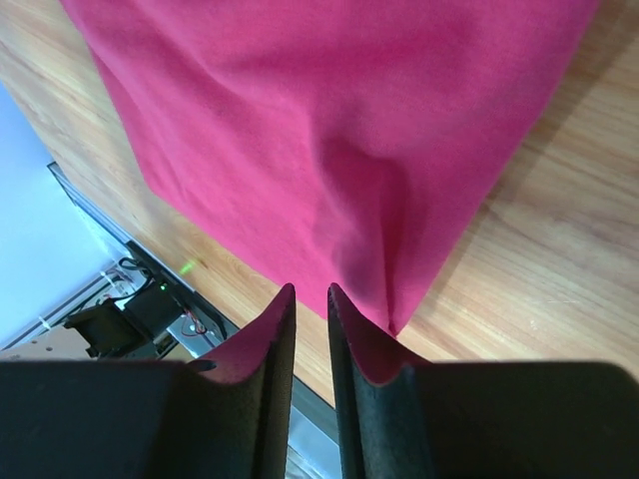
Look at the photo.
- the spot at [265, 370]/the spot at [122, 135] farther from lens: the spot at [122, 135]
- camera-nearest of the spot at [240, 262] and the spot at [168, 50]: the spot at [168, 50]
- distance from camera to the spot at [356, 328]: 3.8 in
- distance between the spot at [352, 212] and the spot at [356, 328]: 1.8 in
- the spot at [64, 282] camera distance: 30.4 in
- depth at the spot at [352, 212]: 5.2 in
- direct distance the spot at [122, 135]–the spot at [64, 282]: 24.2 in
